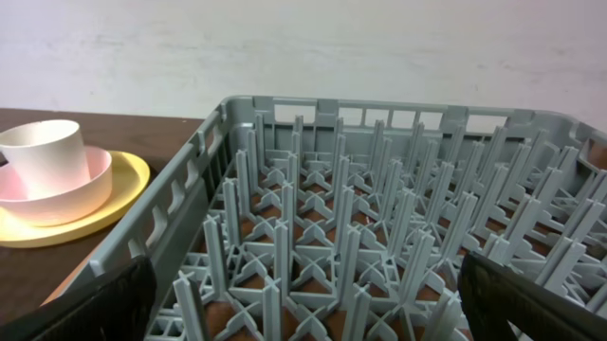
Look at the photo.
Q: What advance is still needed to bring the fingertips level with the pale pink bowl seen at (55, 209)? Answer in cm. Reply in plain English.
A: About 19.8 cm.
Q: remaining gripper advance to the small white cup? Answer in cm. Reply in plain English.
A: 22.2 cm in the pointing direction.
Q: Ignoring left-right and up-down, how far ahead of the fingers along the tool axis is the yellow plate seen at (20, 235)? Answer in cm. Reply in plain English.
A: Estimated 18.5 cm.
Q: Left or right: where is the small white cup relative to the jaws? Reply in plain English.
A: Left!
